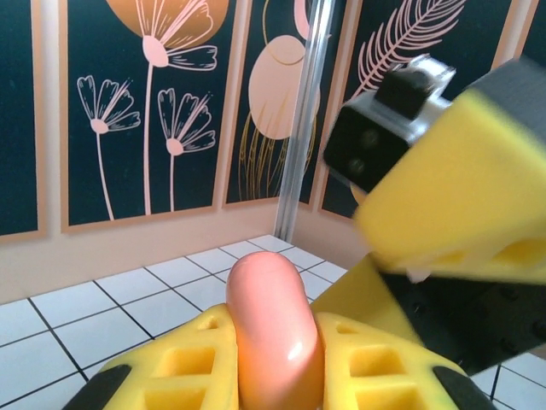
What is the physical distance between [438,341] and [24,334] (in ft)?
1.733

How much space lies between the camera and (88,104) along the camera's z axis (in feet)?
1.711

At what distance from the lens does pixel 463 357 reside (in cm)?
14.2

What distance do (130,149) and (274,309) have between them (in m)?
0.589

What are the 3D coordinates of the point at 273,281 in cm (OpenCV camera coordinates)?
(0.1, 1.8, 8.3)

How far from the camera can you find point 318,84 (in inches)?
35.27

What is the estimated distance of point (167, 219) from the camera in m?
0.700

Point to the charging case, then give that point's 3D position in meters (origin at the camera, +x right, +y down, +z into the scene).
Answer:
[273, 328], at (0.000, 0.027, 0.074)

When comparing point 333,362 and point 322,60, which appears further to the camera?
point 322,60

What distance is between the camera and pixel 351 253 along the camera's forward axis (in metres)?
0.893

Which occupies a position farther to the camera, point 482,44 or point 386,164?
point 482,44

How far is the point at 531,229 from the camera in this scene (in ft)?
0.200

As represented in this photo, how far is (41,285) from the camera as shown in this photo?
1.789 ft

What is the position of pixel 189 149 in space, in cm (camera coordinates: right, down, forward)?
(-16.7, -11.8, 69.2)

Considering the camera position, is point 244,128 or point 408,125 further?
point 244,128

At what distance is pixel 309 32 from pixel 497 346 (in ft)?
2.929

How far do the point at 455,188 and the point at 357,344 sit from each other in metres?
0.038

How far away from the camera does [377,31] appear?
0.786 metres
